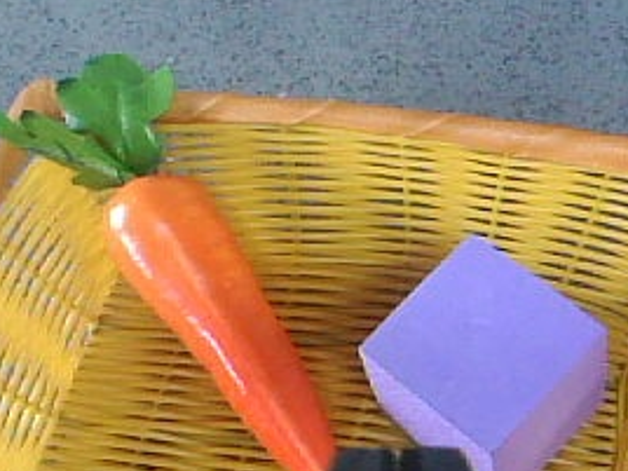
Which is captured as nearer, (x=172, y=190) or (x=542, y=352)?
(x=542, y=352)

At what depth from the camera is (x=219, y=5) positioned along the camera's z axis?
0.575m

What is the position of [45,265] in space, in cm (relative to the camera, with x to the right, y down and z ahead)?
(-10.3, 1.2, 45.4)

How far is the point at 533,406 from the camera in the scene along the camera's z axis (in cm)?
36.5

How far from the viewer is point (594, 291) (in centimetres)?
44.5

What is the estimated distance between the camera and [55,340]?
1.500 ft

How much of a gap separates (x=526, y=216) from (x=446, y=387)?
97 millimetres

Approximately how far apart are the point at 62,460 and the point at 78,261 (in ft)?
0.256

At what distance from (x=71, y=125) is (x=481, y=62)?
0.195 metres

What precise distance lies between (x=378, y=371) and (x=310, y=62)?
0.677ft

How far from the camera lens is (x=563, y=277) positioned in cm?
44.8

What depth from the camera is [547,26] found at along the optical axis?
0.537 m

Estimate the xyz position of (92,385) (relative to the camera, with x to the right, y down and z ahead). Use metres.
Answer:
(-0.087, 0.059, 0.461)

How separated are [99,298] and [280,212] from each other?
0.270 feet

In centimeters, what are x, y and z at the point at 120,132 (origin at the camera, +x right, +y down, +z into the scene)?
(-7.3, -3.9, 44.2)

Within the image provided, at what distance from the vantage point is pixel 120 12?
1.908 feet

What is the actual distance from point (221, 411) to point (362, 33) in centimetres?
20.3

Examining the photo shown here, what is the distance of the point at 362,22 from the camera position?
0.556m

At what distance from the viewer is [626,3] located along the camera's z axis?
53.7cm
